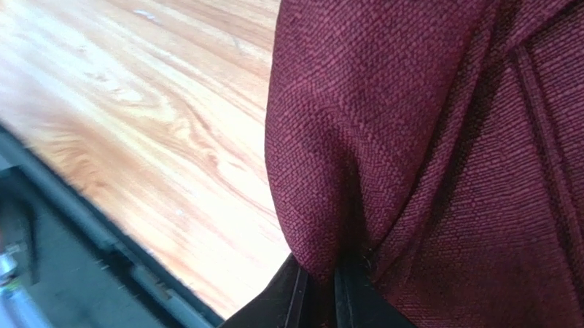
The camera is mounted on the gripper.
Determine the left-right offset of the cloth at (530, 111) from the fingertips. About 1.8 in right, I think.
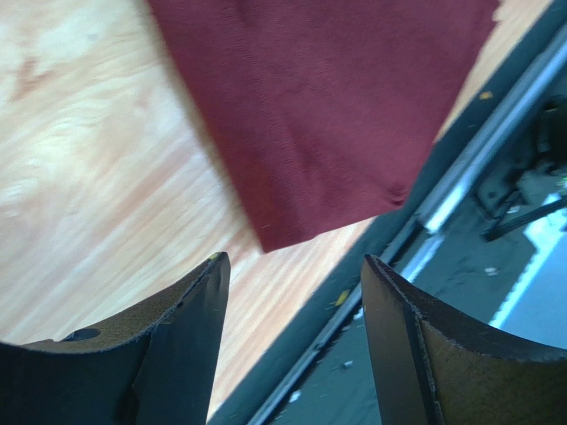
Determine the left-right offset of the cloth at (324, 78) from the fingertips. About 0.7 in right, I think.
